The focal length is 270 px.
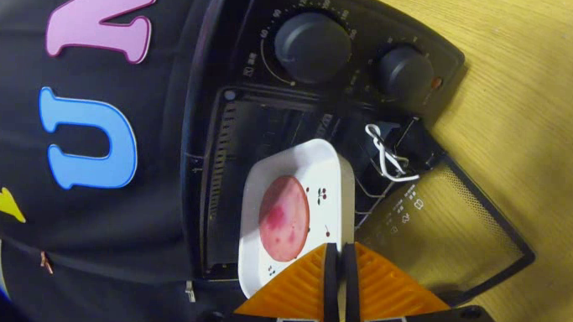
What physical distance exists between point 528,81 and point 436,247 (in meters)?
0.178

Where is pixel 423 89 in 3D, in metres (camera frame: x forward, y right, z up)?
(0.150, 0.084, 0.051)

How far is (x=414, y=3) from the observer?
0.225 metres

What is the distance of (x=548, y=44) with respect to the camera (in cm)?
10.7

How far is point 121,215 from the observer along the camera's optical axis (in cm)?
77.5

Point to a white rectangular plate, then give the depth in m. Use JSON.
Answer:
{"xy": [312, 165], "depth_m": 0.189}

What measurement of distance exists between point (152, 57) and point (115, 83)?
0.402 ft

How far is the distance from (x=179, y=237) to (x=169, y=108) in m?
0.528

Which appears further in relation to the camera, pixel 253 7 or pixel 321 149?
pixel 321 149

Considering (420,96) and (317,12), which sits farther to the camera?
(420,96)

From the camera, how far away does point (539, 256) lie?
0.120m

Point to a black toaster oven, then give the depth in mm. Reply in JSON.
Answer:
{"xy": [237, 31], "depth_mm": 110}

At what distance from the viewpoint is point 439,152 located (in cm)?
16.8

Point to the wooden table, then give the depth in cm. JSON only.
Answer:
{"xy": [572, 73], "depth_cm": 9.5}

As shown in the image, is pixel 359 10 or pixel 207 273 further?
pixel 207 273

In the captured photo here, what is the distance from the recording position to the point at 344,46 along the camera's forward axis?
117 mm

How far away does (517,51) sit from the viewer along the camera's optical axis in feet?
0.438

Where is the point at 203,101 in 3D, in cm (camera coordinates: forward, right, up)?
(13.2, -4.3, 3.3)

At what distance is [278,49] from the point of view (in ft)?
0.385

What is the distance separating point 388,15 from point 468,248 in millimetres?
205
